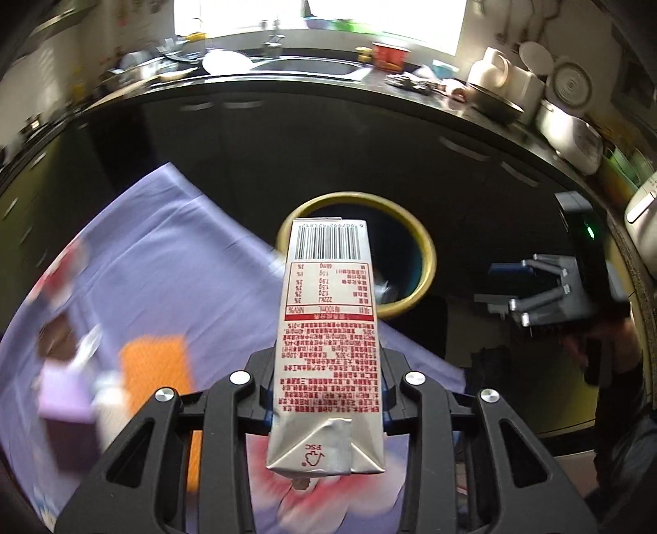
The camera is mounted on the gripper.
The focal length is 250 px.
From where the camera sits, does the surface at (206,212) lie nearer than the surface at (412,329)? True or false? True
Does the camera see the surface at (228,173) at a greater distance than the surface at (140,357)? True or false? True
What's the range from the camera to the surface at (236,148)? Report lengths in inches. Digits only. 28.5
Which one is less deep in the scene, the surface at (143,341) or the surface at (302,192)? surface at (143,341)
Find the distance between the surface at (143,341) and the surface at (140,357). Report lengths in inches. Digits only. 0.6
